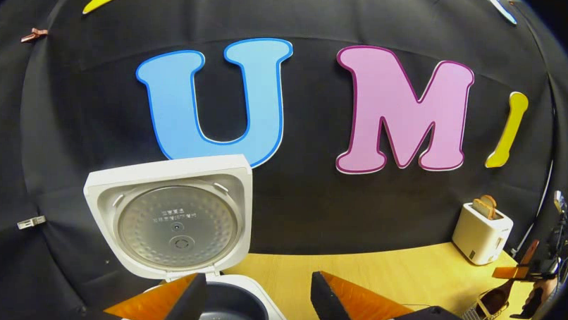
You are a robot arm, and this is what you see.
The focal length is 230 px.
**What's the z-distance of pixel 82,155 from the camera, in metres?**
0.456

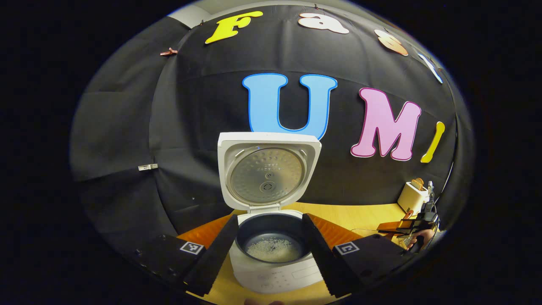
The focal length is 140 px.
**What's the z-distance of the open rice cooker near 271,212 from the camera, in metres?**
0.390

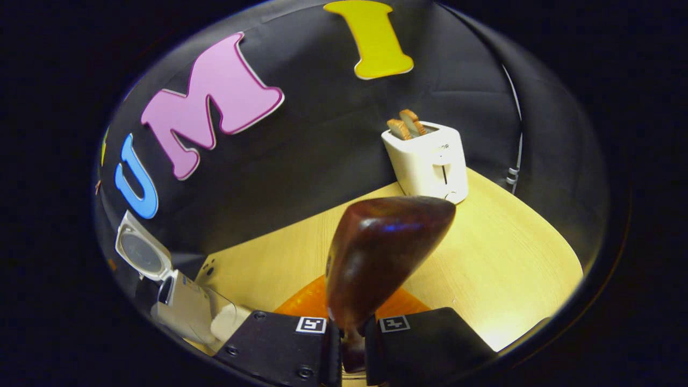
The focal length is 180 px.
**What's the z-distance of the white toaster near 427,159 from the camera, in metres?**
0.232

